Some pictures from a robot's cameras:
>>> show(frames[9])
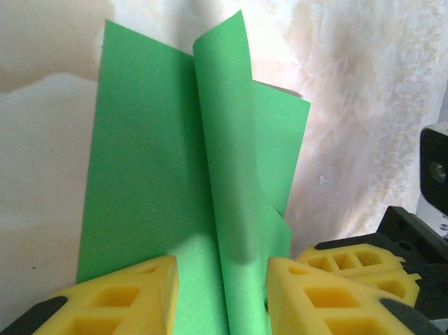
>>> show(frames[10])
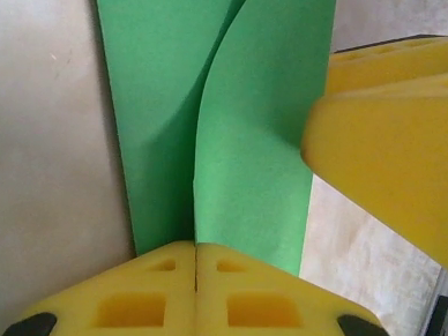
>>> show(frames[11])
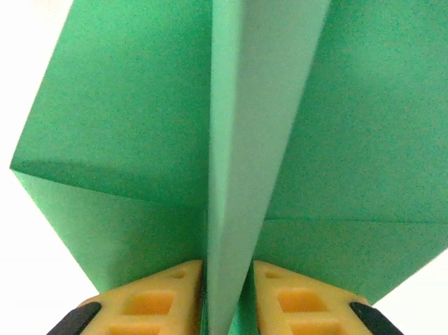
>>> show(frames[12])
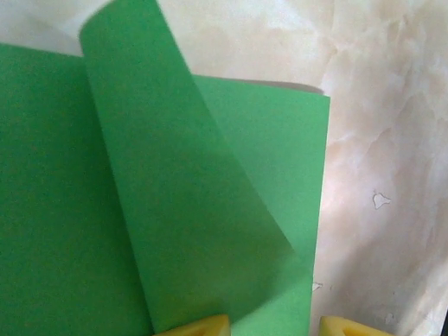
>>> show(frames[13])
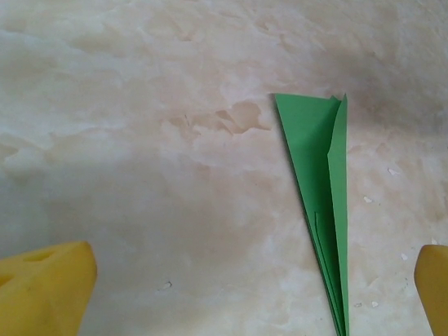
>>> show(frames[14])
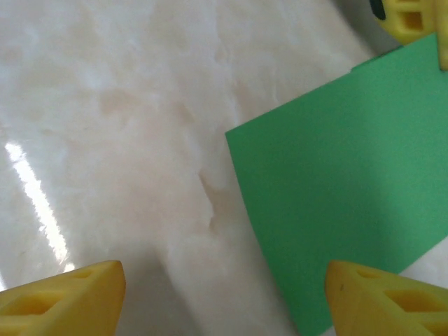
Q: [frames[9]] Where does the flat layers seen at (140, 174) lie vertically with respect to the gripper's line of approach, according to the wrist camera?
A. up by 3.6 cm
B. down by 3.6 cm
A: A.
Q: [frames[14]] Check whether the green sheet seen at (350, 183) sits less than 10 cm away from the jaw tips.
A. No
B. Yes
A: B.
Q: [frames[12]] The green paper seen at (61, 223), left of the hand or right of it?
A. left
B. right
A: A.
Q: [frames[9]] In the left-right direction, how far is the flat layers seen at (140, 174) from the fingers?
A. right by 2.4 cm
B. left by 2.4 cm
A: B.
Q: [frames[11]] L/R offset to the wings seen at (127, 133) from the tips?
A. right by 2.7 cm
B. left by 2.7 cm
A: B.
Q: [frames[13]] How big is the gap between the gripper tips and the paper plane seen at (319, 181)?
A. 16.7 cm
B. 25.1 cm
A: A.
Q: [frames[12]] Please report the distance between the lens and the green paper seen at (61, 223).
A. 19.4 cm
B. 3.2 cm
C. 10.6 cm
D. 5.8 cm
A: D.
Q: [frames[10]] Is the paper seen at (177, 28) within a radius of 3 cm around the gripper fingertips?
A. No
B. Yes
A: A.
